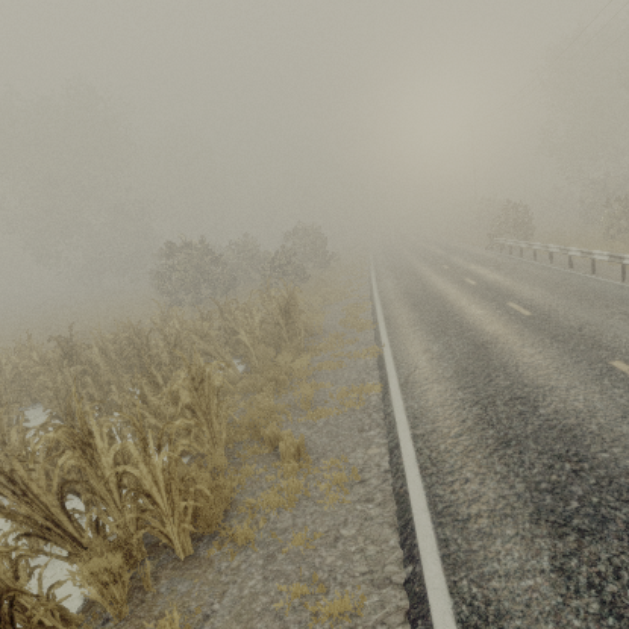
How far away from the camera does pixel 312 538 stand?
16.7 ft

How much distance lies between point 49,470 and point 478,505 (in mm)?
6324

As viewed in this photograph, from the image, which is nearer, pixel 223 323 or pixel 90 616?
pixel 90 616

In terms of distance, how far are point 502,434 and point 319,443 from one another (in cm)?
276

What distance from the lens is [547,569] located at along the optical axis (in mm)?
3656

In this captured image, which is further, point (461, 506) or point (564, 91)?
point (564, 91)

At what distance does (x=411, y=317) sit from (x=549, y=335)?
4872mm

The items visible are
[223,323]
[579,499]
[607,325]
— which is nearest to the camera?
[579,499]

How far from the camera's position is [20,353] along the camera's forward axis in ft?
44.2

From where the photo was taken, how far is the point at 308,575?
455cm

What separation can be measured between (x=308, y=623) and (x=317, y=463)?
9.27ft

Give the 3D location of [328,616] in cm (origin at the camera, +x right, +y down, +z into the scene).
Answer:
(13, 254, 396)

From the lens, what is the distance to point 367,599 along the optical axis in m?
4.06

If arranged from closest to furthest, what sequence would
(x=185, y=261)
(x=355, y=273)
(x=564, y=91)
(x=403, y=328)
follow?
(x=403, y=328)
(x=185, y=261)
(x=355, y=273)
(x=564, y=91)

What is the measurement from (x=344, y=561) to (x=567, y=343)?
6.49 metres

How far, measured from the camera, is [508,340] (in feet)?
32.1

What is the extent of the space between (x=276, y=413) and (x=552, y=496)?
17.7 ft

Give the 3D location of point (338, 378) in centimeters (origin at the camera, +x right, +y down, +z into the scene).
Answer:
(57, 138, 1034)

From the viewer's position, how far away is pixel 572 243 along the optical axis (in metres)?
23.4

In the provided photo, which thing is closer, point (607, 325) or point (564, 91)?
point (607, 325)
